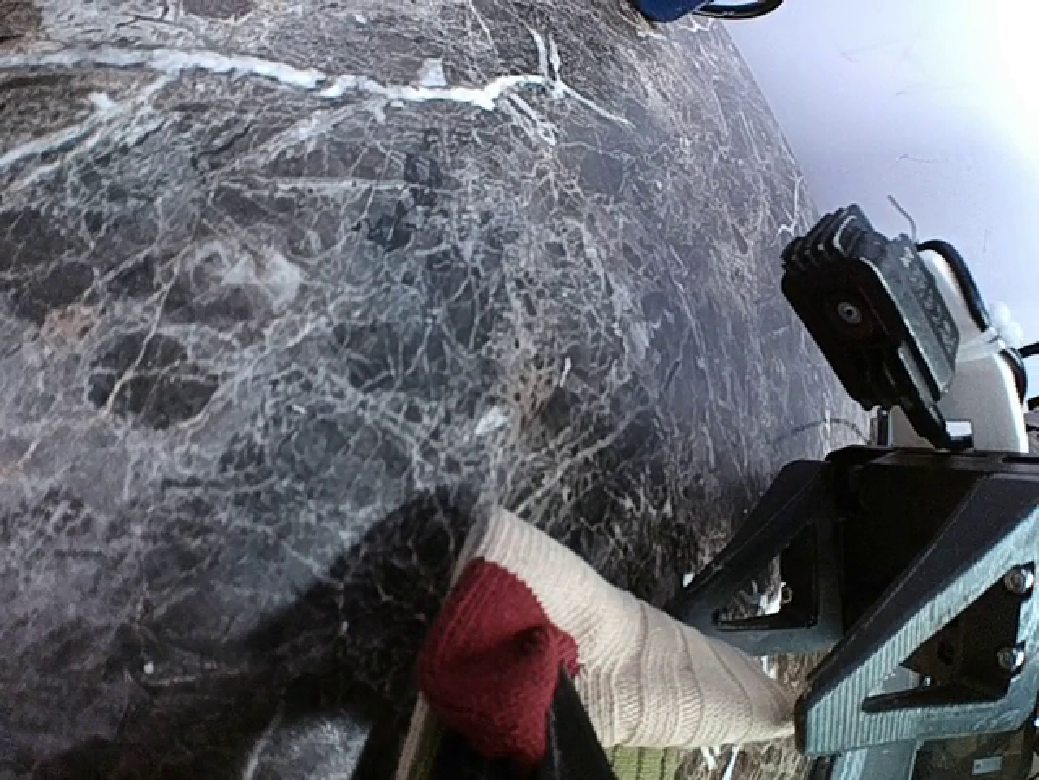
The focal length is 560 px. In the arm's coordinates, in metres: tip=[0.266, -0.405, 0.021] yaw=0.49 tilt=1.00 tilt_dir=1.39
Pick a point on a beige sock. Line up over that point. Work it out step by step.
Beige sock: at (658, 683)
Spot straight below the gripper: (478, 679)
Gap right in the picture ≈ 0.024 m
Gap up in the picture ≈ -0.002 m
Picture right, in the arm's axes = (cos(yaw), sin(yaw)) = (cos(0.49), sin(0.49)) = (0.882, 0.471)
Picture up, in the arm's axes = (-sin(yaw), cos(yaw)) = (-0.471, 0.882)
Move = gap right * picture right + gap up * picture up = 0.024 * (0.882, 0.471) + (-0.002) * (-0.471, 0.882) = (0.022, 0.010) m
Target = tip + move = (0.266, -0.405) + (0.022, 0.010) = (0.288, -0.395) m
Length of the move = sqrt(0.022^2 + 0.010^2) = 0.024 m
Lined up already (within 0.02 m)? 0.024 >= 0.02, so no
